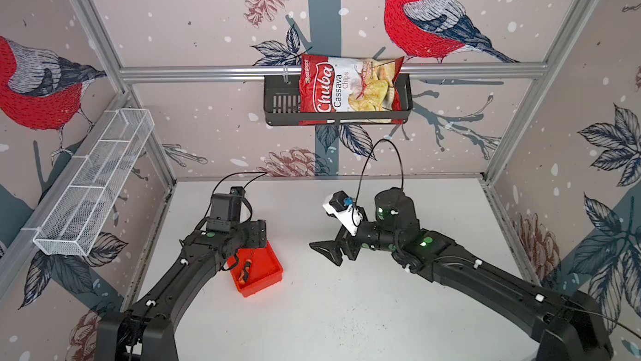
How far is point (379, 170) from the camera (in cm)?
126.3
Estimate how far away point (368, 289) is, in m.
0.956
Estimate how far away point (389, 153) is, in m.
1.208
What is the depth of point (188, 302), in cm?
52.8
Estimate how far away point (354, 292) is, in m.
0.950
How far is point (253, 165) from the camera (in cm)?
124.2
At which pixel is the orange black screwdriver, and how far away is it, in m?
(243, 278), 0.954 m
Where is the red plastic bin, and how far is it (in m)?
(263, 274), 0.945 m
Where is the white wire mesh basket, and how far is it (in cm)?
(101, 174), 81.5 cm
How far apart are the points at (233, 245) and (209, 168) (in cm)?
65.0
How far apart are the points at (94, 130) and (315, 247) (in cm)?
63.8
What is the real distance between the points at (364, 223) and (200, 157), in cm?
75.3
